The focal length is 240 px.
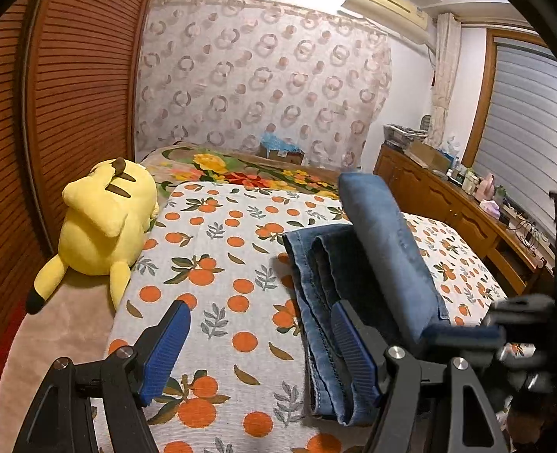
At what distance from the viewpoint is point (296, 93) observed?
1.879m

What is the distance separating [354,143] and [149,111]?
6.271 ft

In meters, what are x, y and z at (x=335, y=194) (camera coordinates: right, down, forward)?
(0.313, -0.176, 1.310)

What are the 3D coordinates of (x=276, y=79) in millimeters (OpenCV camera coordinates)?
(10, -1257, 1789)

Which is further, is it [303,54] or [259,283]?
[303,54]

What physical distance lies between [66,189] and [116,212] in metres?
0.142

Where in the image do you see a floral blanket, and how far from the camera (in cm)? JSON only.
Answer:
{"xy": [243, 169], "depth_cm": 127.0}

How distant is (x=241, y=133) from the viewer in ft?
6.530

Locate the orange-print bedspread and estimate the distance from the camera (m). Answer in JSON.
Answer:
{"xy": [220, 263], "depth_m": 0.259}

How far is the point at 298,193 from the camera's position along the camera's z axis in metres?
0.452

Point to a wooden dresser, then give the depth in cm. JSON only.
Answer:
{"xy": [453, 212], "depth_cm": 137.0}

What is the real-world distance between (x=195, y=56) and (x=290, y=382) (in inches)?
86.21

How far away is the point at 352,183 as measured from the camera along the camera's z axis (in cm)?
18.6

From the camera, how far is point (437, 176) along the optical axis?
1.581 m

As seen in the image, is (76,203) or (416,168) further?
(416,168)

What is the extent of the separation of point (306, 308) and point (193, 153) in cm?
123.7

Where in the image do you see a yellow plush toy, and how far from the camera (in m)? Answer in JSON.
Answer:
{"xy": [106, 224], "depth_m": 0.406}

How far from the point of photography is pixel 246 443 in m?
0.114

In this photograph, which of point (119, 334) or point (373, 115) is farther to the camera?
point (373, 115)

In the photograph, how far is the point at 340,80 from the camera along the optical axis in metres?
1.841

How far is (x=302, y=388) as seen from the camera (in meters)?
0.160
